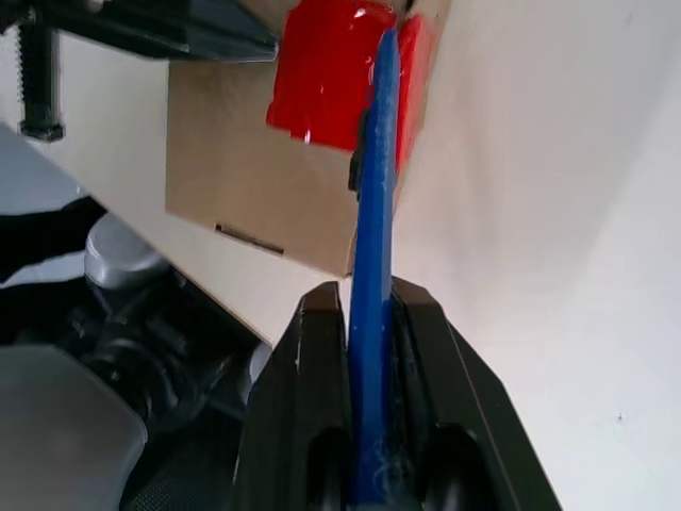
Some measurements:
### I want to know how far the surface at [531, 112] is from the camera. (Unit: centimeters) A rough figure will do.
19 centimeters

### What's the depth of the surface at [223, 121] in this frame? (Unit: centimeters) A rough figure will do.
16 centimeters

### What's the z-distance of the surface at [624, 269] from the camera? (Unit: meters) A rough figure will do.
0.20 meters

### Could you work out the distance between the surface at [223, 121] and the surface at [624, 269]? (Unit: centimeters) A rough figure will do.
19 centimeters

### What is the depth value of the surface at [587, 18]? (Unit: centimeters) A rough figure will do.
17 centimeters

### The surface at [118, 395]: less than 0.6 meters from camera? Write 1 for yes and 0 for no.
1

